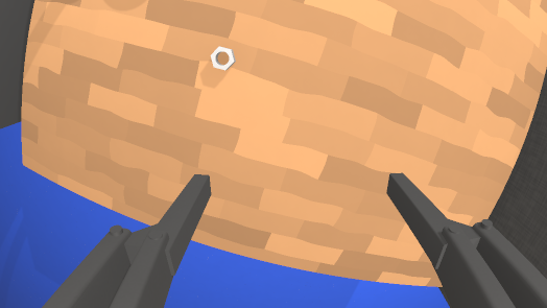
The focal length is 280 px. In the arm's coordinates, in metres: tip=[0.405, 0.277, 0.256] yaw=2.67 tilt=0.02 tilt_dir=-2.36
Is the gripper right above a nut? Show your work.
Nut: pixel (217, 63)
Going straight down, the gripper lands at: (285, 93)
Offset right in the image ≈ -0.101 m
Offset up in the image ≈ 0.048 m
Image right, in the arm's axes = (cos(yaw), sin(yaw)) = (cos(2.67), sin(2.67)) = (-0.891, 0.454)
Image up, in the arm's axes = (-sin(yaw), cos(yaw)) = (-0.454, -0.891)
Move = offset right × image right + offset up × image up = -0.101 × (-0.891, 0.454) + 0.048 × (-0.454, -0.891) = (0.068, -0.089) m
New position = tip + move = (0.405, 0.277) + (0.068, -0.089) = (0.473, 0.188) m
Length of the move = √(0.068² + (-0.089)²) = 0.112 m
Lined up (within 0.02 m)? 0.112 ≥ 0.02, so no
